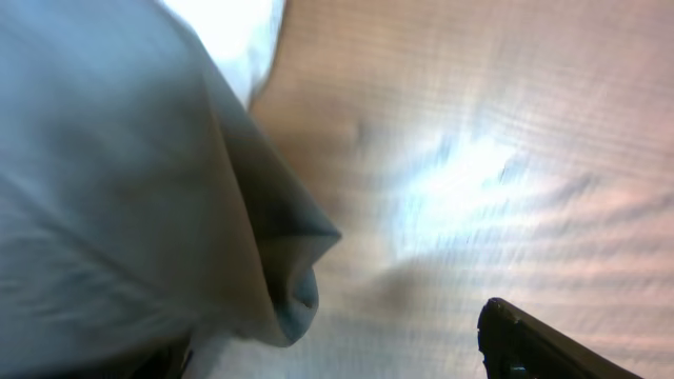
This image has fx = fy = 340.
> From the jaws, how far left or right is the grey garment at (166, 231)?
Should be 7.3 centimeters left.
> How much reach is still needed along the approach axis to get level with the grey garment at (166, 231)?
Estimated 5.3 centimeters.
